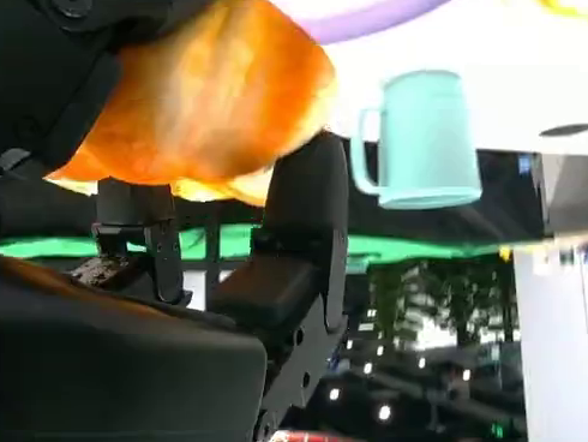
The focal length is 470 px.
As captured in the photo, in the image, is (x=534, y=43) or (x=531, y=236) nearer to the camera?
(x=534, y=43)

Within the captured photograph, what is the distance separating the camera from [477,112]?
45.8 centimetres

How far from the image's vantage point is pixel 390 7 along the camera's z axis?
23.4 cm

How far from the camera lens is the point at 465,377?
13.941 feet

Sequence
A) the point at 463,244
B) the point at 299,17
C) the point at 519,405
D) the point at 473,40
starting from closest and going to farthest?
1. the point at 299,17
2. the point at 473,40
3. the point at 463,244
4. the point at 519,405

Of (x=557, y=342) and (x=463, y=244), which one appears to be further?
(x=557, y=342)

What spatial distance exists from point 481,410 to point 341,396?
1.231 m

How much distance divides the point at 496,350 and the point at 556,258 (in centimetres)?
230.6

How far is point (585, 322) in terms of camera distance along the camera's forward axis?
7.184 feet

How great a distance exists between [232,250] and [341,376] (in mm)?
3996

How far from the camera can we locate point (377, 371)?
4.498 meters

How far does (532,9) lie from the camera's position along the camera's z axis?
230 millimetres

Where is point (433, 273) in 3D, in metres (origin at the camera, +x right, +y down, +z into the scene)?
(1.304, 0.490, 4.464)

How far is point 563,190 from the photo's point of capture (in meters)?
1.918

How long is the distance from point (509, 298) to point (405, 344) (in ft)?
3.308

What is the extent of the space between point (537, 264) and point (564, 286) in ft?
0.523

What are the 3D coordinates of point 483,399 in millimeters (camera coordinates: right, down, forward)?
(1636, 1550, 4125)

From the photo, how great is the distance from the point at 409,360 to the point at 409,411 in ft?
1.467

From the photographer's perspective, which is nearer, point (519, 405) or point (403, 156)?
point (403, 156)

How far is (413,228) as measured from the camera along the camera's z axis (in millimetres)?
926

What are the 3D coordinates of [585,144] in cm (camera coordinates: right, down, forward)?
(36.2, -9.5, 59.8)

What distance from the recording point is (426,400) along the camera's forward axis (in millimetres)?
4264

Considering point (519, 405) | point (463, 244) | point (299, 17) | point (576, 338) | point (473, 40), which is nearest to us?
point (299, 17)
